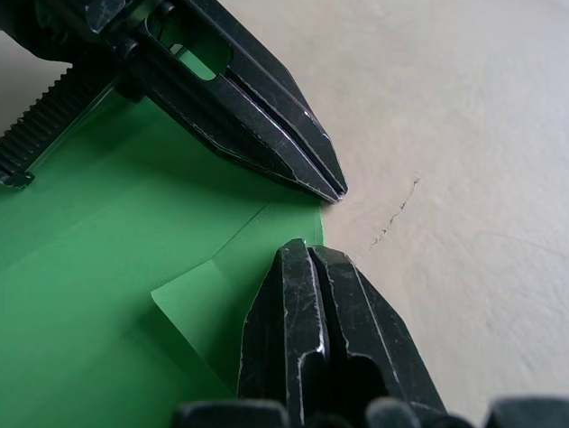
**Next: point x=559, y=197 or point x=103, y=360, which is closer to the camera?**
point x=103, y=360

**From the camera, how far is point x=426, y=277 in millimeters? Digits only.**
105

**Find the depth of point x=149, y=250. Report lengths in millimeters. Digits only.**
106

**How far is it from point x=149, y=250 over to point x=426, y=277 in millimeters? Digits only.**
84

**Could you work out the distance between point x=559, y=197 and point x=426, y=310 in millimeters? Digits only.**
64

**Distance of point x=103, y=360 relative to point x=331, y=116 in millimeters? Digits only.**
107

